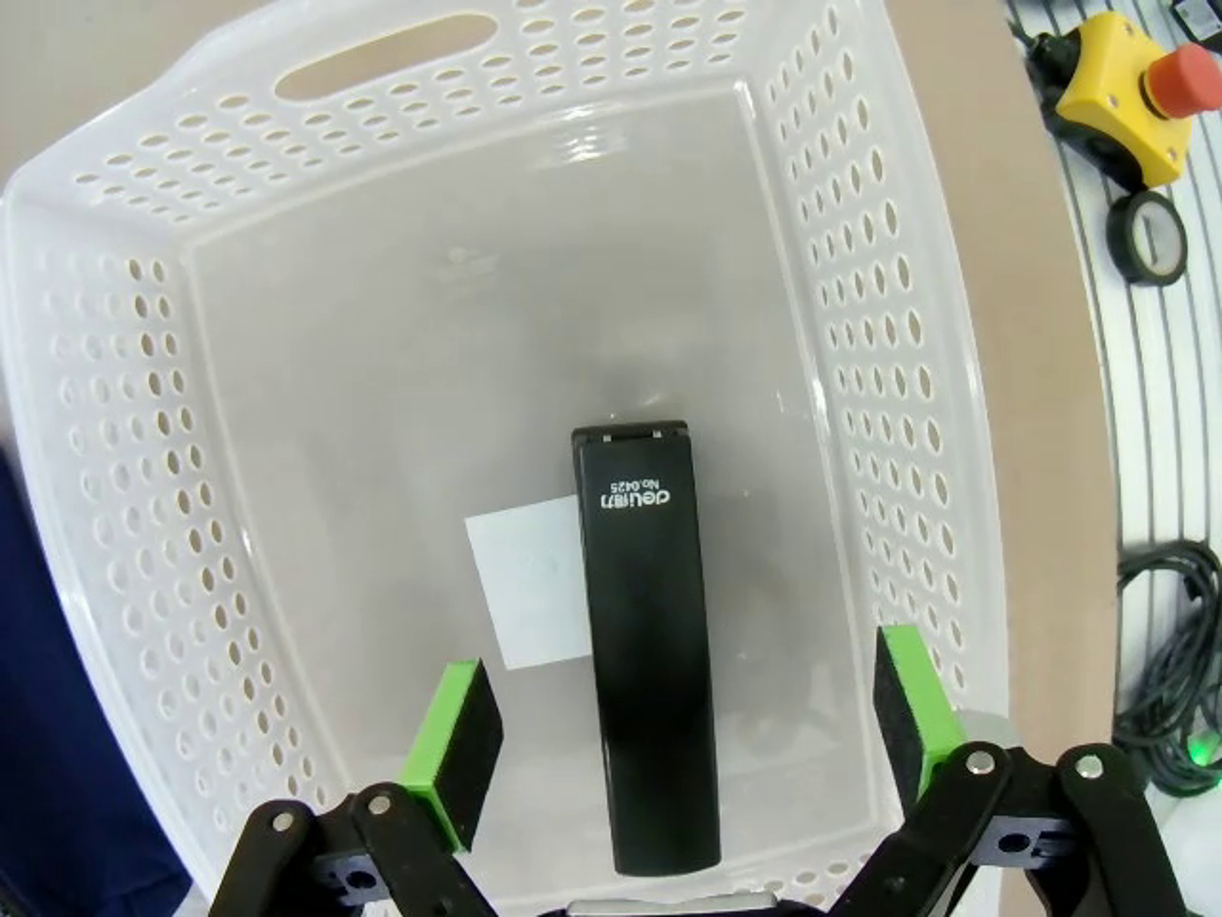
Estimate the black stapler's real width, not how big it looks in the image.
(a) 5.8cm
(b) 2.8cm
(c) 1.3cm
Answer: (b) 2.8cm
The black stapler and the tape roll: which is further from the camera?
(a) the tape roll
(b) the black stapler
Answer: (a) the tape roll
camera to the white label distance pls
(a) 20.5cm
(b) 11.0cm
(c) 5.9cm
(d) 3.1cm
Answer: (a) 20.5cm
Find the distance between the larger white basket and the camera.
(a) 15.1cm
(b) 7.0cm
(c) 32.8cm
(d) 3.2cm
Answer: (a) 15.1cm
